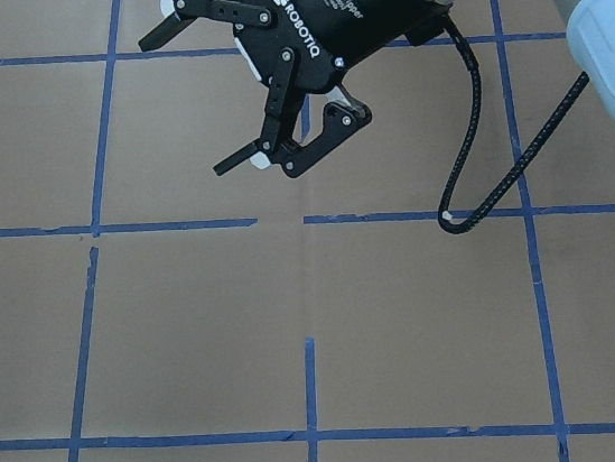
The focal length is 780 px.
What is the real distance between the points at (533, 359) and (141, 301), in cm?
42.0
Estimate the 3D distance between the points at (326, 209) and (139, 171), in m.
0.23
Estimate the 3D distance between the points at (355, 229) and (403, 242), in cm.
5.5
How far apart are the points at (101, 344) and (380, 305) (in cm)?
30.1
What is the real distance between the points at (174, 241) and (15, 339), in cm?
19.9
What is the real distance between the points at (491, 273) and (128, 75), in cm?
50.4
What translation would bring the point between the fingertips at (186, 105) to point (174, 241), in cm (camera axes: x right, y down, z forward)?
-6.3, 9.2, 36.8
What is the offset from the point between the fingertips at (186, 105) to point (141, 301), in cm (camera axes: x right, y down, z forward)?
-9.5, 15.7, 34.5
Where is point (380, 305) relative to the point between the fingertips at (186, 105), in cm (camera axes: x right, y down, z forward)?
16.4, 16.0, 32.5
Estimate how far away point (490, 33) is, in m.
0.98
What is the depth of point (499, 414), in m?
0.79
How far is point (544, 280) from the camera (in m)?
0.84
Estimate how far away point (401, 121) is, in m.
0.93
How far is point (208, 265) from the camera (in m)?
0.87
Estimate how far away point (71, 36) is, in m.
1.01
